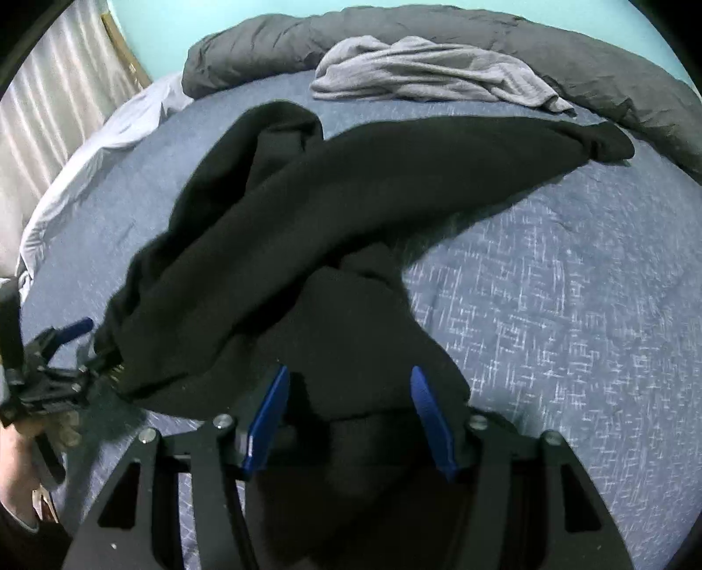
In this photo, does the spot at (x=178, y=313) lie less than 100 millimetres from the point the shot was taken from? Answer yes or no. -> no
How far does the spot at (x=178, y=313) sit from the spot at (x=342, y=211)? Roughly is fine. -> 129 millimetres
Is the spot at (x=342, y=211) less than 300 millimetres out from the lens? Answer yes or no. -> yes
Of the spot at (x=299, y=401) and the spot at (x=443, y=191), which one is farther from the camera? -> the spot at (x=443, y=191)
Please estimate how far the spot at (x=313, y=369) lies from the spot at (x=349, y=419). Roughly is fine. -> 33 millimetres
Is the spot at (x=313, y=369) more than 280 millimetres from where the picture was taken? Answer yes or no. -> no
